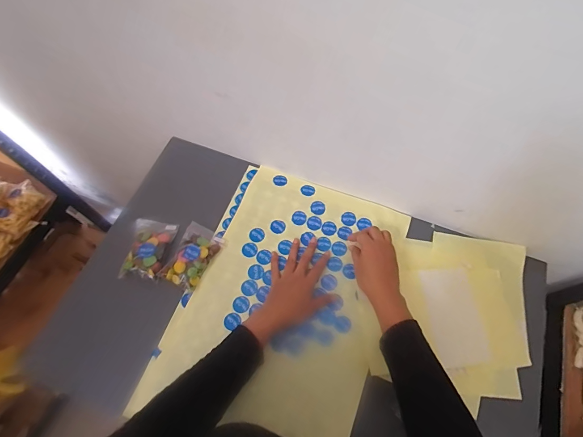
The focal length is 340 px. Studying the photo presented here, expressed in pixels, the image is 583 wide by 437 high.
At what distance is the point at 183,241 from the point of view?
0.61 m

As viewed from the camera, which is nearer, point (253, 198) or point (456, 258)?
point (456, 258)

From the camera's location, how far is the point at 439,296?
0.58 m

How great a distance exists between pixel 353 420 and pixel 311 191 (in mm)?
401

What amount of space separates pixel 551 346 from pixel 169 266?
69.4cm

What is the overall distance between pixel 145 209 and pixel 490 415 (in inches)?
27.98

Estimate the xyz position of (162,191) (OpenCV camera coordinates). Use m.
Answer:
(-0.257, -0.055, 0.680)

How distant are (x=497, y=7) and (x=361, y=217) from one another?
1.263 ft

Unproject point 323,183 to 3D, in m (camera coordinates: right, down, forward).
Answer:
(0.063, -0.068, 0.647)

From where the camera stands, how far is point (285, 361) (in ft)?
1.77

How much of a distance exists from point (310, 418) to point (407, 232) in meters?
0.36

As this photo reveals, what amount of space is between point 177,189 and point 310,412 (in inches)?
18.58

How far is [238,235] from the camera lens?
0.63 meters

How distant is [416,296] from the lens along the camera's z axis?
1.885ft

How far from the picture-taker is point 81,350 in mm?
648

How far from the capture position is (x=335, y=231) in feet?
2.10

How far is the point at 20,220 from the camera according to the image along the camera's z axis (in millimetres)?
811

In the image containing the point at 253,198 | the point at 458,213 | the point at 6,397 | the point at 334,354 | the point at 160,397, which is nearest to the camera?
the point at 160,397

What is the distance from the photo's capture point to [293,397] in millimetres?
519

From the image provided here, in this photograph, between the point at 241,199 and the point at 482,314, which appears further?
the point at 241,199

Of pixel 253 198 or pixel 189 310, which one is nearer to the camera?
pixel 189 310

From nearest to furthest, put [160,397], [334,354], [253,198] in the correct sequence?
[160,397], [334,354], [253,198]

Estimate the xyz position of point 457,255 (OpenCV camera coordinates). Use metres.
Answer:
(0.302, 0.068, 0.600)
